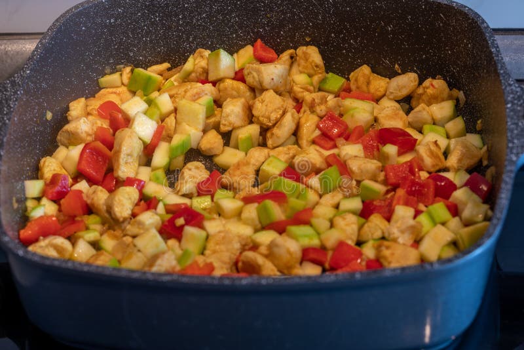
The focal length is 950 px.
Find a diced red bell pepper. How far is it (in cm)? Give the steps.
Location: (266, 196)
Edge pixels: (242, 199), (287, 196)
Size in the image = √((287 − 242)² + (199 − 196)²) = 45 px
Actual size ≈ 2.4 cm
Depth = focal length × actual size / size in the image = 950 × 2.4 / 45 = 50.7 cm
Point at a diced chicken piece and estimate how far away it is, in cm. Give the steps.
Location: (126, 153)
Edge pixels: (123, 180), (128, 128)
Size in the image = √((128 − 123)² + (180 − 128)²) = 52 px
Actual size ≈ 2.8 cm
Depth = focal length × actual size / size in the image = 950 × 2.8 / 52 = 51.2 cm
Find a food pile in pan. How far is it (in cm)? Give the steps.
Location: (268, 174)
Edge pixels: (26, 181), (485, 164)
Size in the image = √((485 − 26)² + (181 − 164)²) = 459 px
Actual size ≈ 25.0 cm
Depth = focal length × actual size / size in the image = 950 × 25.0 / 459 = 51.7 cm
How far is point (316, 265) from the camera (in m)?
0.461
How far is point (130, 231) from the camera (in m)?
0.482
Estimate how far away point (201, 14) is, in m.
0.565
